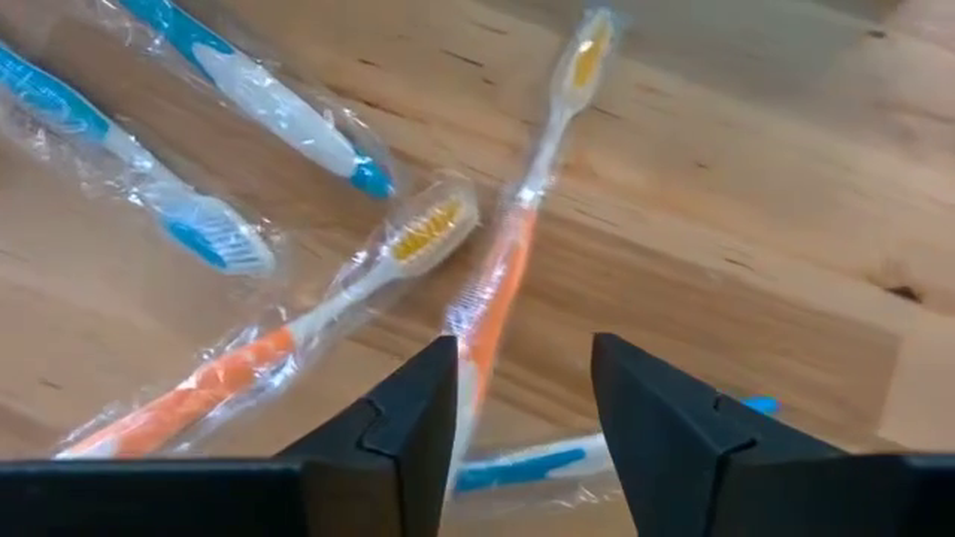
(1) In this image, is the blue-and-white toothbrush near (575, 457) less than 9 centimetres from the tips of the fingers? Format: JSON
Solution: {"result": true}
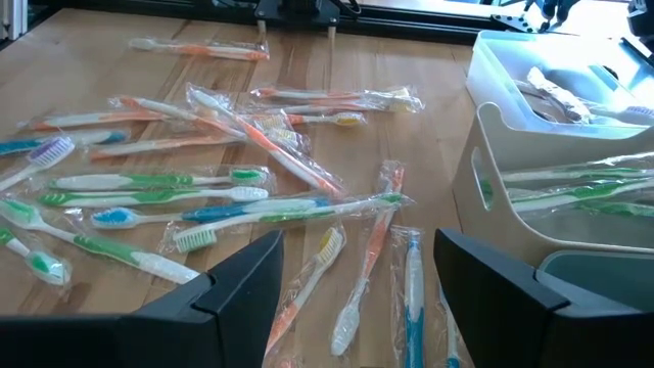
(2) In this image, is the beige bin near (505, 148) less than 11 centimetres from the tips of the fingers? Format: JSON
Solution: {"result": false}
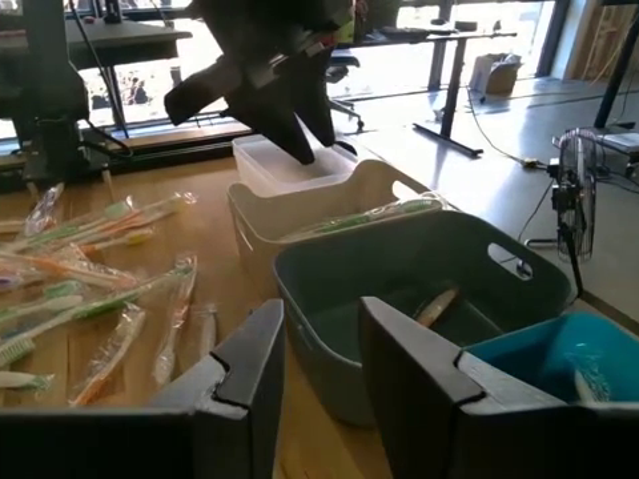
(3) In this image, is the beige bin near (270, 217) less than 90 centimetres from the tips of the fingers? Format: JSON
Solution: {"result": true}
